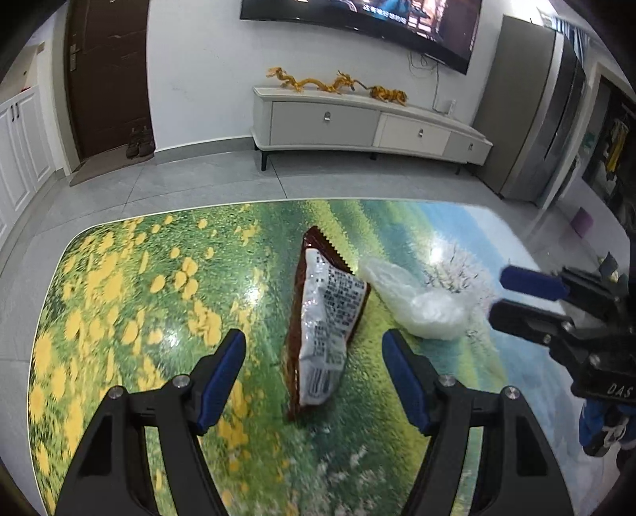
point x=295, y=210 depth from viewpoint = 0.227 meters
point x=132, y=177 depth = 1.069 meters
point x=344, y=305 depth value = 0.135 meters
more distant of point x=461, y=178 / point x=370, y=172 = Point x=461, y=178
